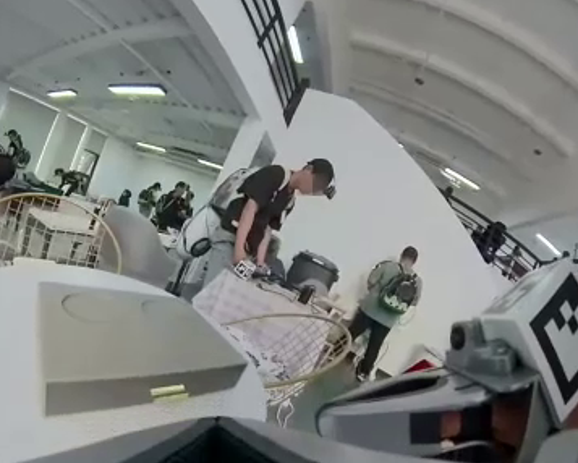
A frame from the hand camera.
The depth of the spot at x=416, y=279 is 11 feet.
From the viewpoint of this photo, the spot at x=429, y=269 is 12 feet away.
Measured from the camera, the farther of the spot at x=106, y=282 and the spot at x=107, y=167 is the spot at x=107, y=167.
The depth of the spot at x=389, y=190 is 12 feet.
